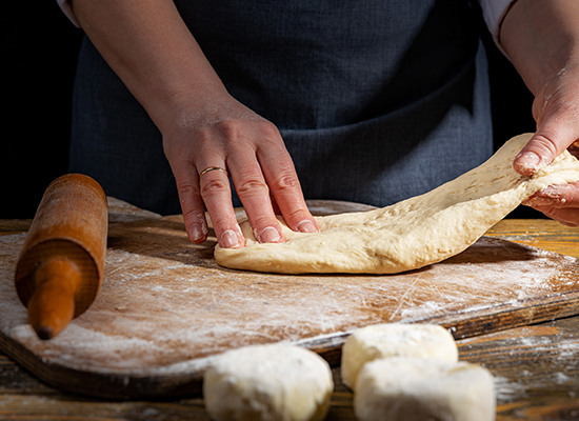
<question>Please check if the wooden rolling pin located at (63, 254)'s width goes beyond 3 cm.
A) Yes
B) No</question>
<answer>A)</answer>
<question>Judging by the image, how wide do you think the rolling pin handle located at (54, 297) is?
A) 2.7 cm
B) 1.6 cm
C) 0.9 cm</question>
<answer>A)</answer>
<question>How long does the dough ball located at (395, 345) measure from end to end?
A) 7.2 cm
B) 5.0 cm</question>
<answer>A)</answer>
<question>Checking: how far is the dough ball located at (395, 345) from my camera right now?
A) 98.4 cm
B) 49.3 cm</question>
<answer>B)</answer>
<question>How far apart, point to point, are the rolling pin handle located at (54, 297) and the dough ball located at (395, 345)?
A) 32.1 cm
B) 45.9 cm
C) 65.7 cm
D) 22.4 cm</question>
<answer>D)</answer>
